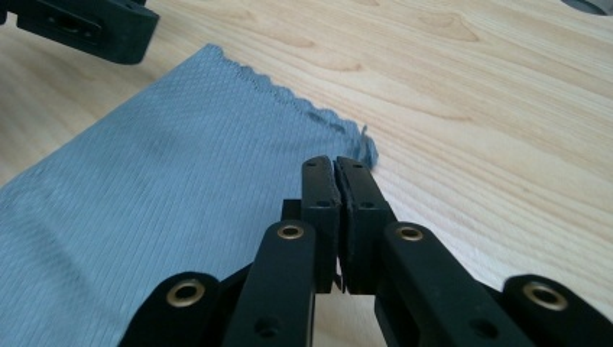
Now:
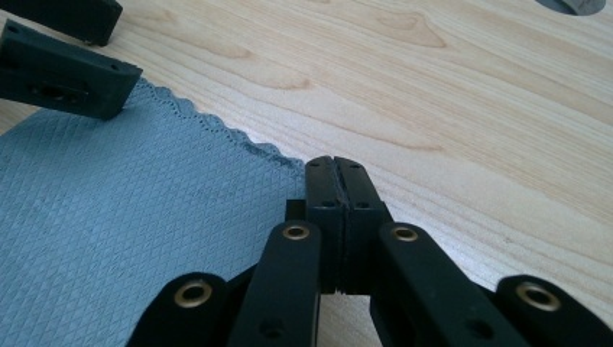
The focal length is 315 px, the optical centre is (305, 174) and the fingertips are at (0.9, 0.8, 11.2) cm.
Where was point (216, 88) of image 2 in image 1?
[287, 69]
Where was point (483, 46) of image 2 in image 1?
[512, 41]
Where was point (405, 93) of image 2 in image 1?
[441, 76]
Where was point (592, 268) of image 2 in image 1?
[601, 217]
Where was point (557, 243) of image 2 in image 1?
[571, 196]
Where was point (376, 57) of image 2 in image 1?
[417, 48]
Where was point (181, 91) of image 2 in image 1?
[259, 70]
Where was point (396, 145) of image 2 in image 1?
[432, 115]
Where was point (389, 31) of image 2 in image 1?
[429, 27]
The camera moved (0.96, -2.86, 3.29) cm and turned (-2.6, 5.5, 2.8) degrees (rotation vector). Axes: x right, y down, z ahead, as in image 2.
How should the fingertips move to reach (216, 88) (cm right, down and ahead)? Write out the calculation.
In image 1: (287, 69)
Lens distortion: small
Corrected for the turn = (287, 69) rotated by (2.6, -5.5, -2.8) degrees = (250, 53)
Disparity in y = 53 - 88 = -35 px
Pixels from centre = 53 - 174 = -121 px
Depth = (focal length * move down - pixels from centre * move ahead) / disparity = (315 * (-2.86) - (-121) * 3.29) / (-35) = (-900.9 - (-398.09)) / (-35) = -502.81 / (-35) = 14.4 cm
Right of the camera = (x - centre x) * depth / focal length = (216 - 305) * 14.4 / 315 = -4.1 cm
Down from the camera = (y - centre y) * depth / focal length = (88 - 174) * 14.4 / 315 = -3.9 cm
From the fingertips = (right, down, depth) - fingertips = (-4.1, -3.9, 14.4) - (0.9, 0.8, 11.2) = (-5.0, -4.7, 3.2) cm
Between the fingers? no
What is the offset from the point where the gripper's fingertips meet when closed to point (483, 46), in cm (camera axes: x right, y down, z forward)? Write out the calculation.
In image 1: (512, 41)
Lens distortion: small, but there's too little parallax to triangulate reliably
Estimated depth: about 16.2 cm
Right of the camera = (x - centre x) * depth / focal length = (483 - 305) * 16.2 / 315 = 9.2 cm
Down from the camera = (y - centre y) * depth / focal length = (46 - 174) * 16.2 / 315 = -6.6 cm
From the fingertips = (right, down, depth) - fingertips = (9.2, -6.6, 16.2) - (0.9, 0.8, 11.2) = (8.3, -7.4, 5.0) cm
Between the fingers? no
